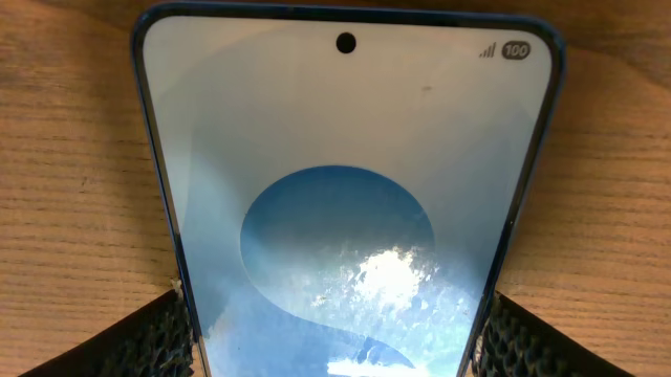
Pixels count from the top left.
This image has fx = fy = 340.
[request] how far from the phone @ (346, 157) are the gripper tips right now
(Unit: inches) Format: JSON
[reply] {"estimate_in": 2.0}
